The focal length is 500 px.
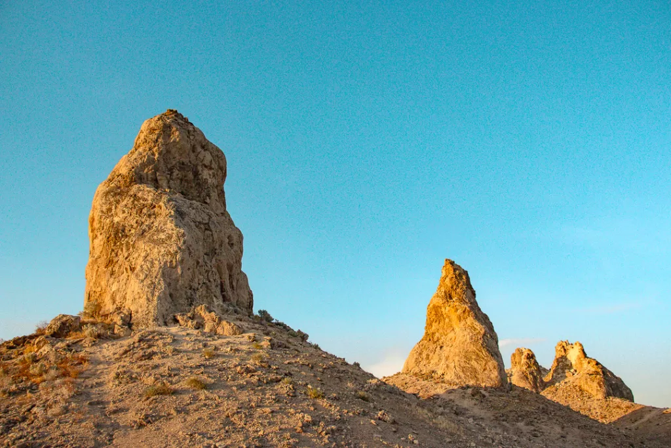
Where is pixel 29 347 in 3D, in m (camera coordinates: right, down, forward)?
(-8.90, 3.61, 14.66)

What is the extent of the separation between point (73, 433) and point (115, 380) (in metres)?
2.28

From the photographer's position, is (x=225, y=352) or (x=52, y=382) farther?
(x=225, y=352)

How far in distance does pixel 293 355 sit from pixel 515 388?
14.3 m

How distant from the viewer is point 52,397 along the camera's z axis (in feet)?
38.5

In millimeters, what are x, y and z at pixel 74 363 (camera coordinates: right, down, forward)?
(-7001, 3724, 13492)

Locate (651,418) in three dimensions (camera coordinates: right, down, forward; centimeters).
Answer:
(1978, 1213, 3148)

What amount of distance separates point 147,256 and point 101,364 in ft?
14.5

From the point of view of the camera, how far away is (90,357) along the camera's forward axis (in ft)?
45.4

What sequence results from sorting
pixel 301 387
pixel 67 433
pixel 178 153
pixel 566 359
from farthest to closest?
pixel 566 359, pixel 178 153, pixel 301 387, pixel 67 433

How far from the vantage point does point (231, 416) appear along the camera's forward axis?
11.6 m

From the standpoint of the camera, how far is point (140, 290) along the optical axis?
647 inches

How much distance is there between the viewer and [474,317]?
26.6m

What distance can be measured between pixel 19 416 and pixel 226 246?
9.75m

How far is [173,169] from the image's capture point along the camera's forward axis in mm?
21125

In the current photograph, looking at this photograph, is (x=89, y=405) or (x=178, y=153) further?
(x=178, y=153)

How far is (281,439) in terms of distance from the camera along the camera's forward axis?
11.0 meters

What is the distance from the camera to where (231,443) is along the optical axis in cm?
1052

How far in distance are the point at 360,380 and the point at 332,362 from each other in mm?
1127

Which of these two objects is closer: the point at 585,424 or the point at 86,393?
the point at 86,393

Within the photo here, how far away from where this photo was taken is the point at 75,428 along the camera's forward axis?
35.2ft

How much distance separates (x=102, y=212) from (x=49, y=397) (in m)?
8.55

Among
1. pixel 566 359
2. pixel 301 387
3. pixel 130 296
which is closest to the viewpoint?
pixel 301 387
